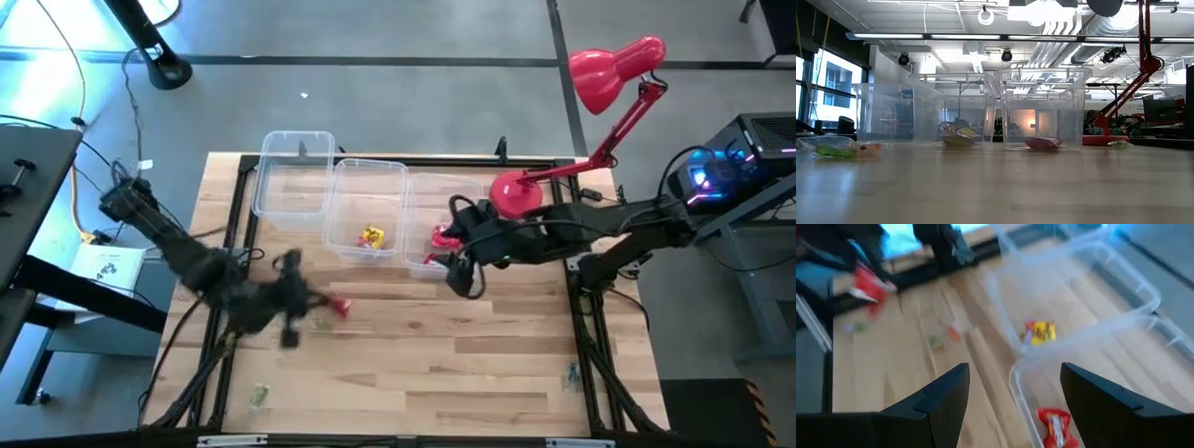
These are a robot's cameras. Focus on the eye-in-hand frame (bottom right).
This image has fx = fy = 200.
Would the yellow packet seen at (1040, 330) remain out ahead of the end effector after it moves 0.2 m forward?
Yes

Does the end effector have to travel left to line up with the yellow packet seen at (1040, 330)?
No

